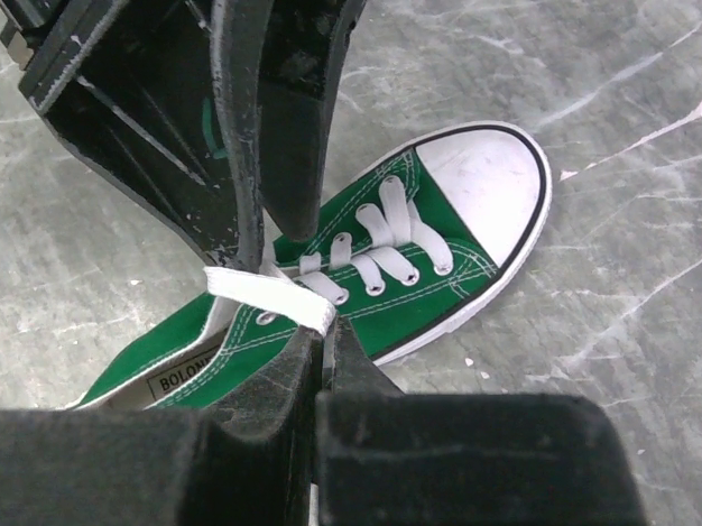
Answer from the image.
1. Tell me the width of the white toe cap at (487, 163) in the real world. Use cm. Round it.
About 5 centimetres
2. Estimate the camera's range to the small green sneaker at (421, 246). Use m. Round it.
About 0.22 metres
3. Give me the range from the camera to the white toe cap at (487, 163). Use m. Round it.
About 0.23 metres
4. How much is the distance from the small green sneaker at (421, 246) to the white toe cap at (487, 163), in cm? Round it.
About 5 centimetres
